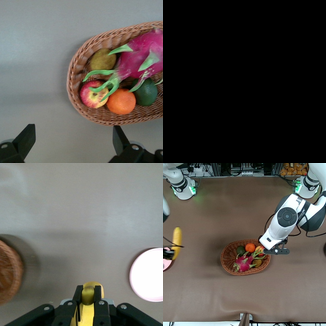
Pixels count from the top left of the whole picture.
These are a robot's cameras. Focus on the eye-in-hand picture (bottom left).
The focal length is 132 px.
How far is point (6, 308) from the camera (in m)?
0.482
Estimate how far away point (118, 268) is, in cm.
47.5
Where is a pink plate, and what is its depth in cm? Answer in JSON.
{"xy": [157, 274], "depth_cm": 47.0}
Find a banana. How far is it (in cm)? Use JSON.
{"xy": [89, 293], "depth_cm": 15.5}
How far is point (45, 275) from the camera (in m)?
0.474
